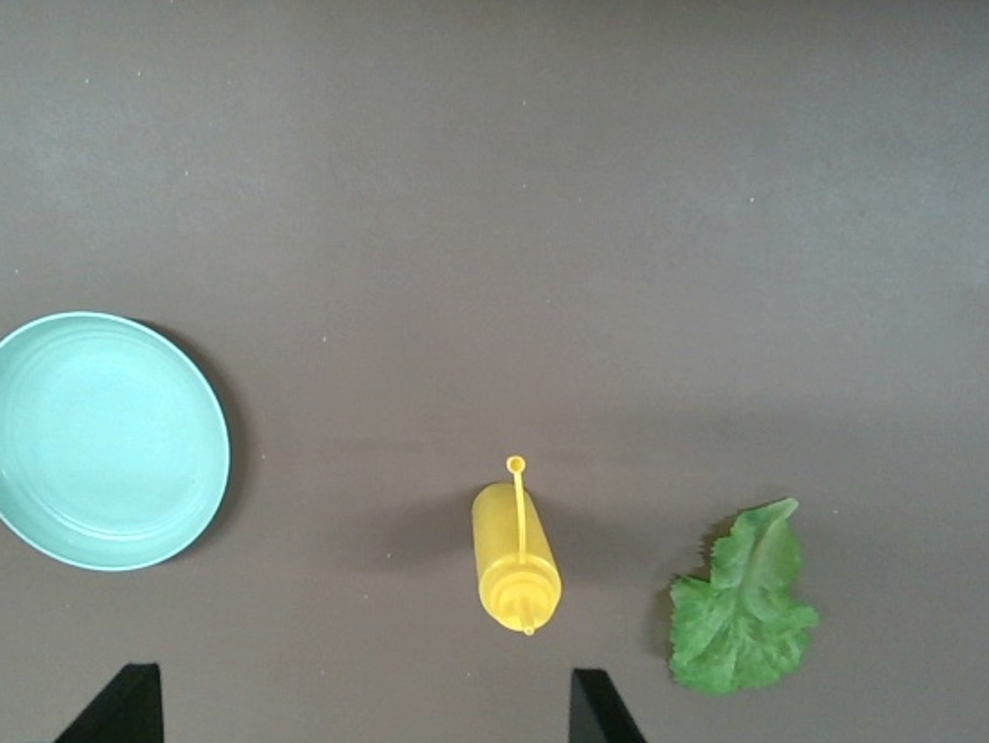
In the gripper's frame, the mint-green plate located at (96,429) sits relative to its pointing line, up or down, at 2 cm up.
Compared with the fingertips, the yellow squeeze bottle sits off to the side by 7 cm to the right.
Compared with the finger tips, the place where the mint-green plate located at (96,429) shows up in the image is higher.
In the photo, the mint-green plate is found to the left of the gripper.
